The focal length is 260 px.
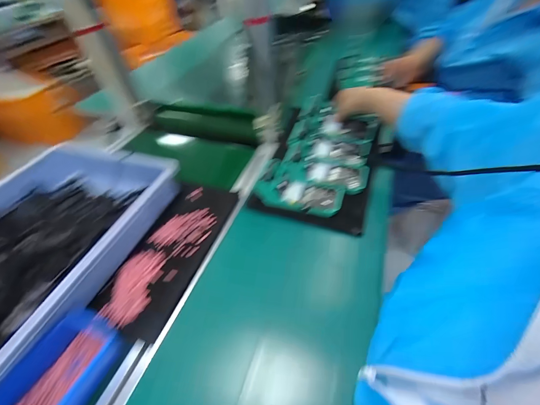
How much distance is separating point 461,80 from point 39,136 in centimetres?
229.9

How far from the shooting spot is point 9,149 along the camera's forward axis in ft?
6.088

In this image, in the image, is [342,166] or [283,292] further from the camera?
[283,292]

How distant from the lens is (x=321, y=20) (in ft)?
3.714

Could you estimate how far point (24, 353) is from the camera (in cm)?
34.2

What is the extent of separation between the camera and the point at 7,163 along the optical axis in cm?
175.1

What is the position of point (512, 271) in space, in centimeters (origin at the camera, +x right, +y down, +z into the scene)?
(18.2, 5.2, 19.5)

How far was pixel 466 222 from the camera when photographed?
0.833 ft

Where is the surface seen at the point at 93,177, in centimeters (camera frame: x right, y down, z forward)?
(-44.0, -6.2, 65.1)

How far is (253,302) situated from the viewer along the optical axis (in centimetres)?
79.3

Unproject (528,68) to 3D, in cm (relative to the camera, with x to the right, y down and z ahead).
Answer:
(54.1, -28.1, 54.3)

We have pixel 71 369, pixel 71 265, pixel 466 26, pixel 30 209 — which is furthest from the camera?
pixel 466 26

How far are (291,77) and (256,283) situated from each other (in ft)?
2.151

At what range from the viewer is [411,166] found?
2.068 ft

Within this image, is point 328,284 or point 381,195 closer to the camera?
point 381,195

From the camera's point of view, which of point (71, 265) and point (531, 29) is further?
point (531, 29)

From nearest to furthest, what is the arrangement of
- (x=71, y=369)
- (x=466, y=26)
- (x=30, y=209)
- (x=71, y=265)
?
(x=71, y=369) → (x=71, y=265) → (x=30, y=209) → (x=466, y=26)

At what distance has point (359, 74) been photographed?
798 mm

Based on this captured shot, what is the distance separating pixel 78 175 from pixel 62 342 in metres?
0.418

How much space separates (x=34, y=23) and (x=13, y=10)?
0.327ft

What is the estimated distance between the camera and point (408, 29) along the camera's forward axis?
1.187 meters

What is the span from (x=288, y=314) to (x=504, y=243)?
26.11 inches

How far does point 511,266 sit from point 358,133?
0.478 metres
